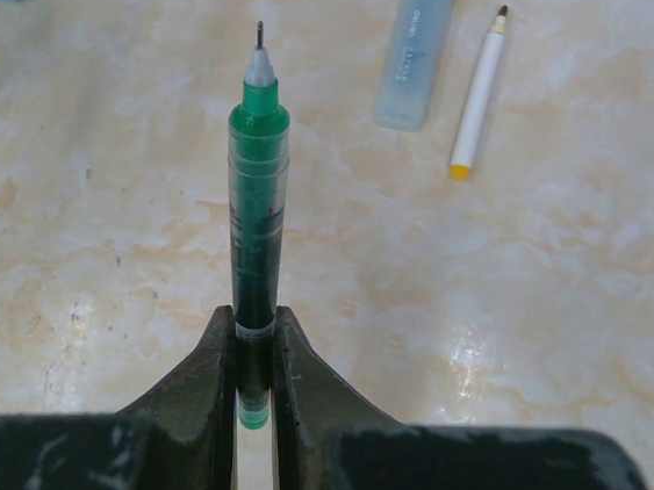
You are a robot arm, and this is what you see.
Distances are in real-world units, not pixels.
A straight line from pixel x=327, y=57 to pixel x=473, y=332 would be 158 mm long.
A straight line from pixel x=108, y=60 to pixel x=437, y=365 would be 249 mm long.
A straight line from pixel x=209, y=107 to pixel x=385, y=8 would be 106 mm long.
The range from the camera to pixel x=108, y=60 is 284 mm.
Looking through the camera, pixel x=209, y=107 is about 273 mm away.
The depth of pixel x=148, y=343 is 264 mm.
Relative to the camera, pixel x=385, y=8 sits at a depth of 266 mm.
